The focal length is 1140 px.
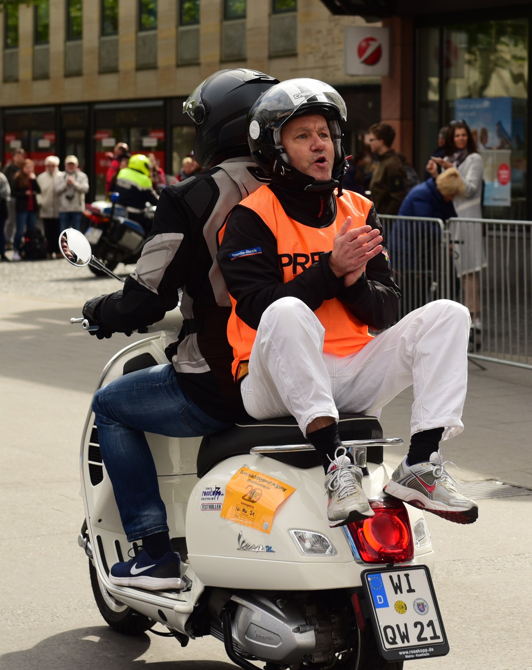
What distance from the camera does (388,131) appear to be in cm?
1167

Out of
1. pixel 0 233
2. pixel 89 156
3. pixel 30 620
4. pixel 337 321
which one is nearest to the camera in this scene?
pixel 337 321

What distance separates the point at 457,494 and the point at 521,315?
257 inches

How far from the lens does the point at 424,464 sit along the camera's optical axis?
2920 mm

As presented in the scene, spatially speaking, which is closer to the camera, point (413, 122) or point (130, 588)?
point (130, 588)

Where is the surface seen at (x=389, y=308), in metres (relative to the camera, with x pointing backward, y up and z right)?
(-3.34, 0.08, 0.36)

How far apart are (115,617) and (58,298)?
1138 cm

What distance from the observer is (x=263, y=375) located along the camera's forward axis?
3.02 meters

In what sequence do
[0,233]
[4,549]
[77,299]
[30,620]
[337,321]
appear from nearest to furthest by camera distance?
[337,321], [30,620], [4,549], [77,299], [0,233]

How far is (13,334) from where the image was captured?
1172 centimetres

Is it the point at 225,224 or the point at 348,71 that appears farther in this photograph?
the point at 348,71

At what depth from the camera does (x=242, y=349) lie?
322 centimetres

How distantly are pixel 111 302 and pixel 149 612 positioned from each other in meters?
0.96

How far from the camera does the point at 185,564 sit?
355 cm

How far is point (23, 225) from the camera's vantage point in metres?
21.6

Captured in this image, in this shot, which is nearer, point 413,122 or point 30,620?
point 30,620

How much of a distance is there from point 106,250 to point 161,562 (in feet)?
48.5

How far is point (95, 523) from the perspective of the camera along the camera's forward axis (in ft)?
12.7

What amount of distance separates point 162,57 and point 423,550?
28.1 m

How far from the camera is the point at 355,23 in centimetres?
2183

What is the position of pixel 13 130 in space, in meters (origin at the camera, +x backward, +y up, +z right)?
(-35.12, 6.30, -7.78)

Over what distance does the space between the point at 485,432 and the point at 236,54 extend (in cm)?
2179

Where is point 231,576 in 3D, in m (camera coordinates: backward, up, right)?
(-3.00, -0.64, -0.09)
